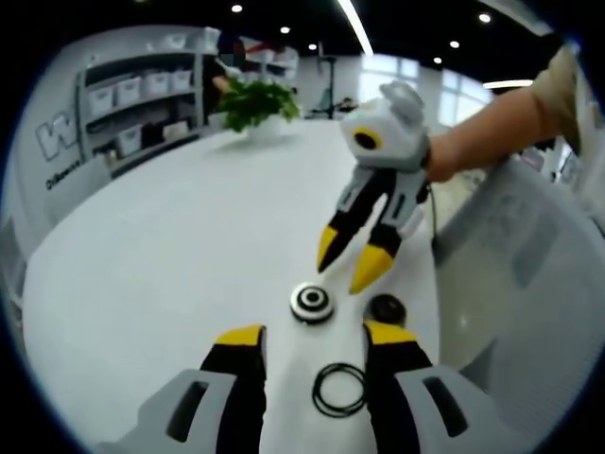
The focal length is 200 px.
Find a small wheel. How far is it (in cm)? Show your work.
Location: (312, 305)
Edges: (290, 303), (333, 303)
Span in the image = 333 - 290 = 43 px
True span ≈ 4.0 cm
Distance from the camera = focal length · true span / span in the image = 200 · 4.0 / 43 = 18.6 cm
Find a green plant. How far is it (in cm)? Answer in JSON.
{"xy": [255, 101], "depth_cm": 61.5}
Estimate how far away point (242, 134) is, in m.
1.029
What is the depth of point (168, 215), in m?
0.331
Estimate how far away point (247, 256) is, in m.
0.252
